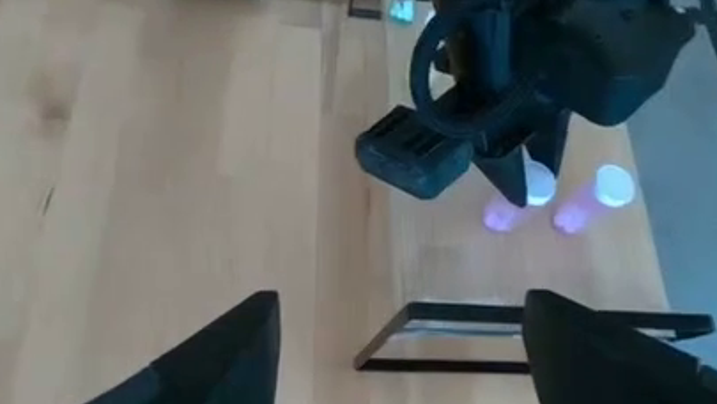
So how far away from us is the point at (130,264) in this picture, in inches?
19.1 inches
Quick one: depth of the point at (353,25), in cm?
64.7 centimeters
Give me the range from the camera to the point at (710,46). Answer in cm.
208.5 centimeters
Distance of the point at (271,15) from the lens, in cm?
63.2 centimeters
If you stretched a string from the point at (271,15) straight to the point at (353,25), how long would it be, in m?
0.091 meters
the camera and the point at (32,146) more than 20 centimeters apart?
yes
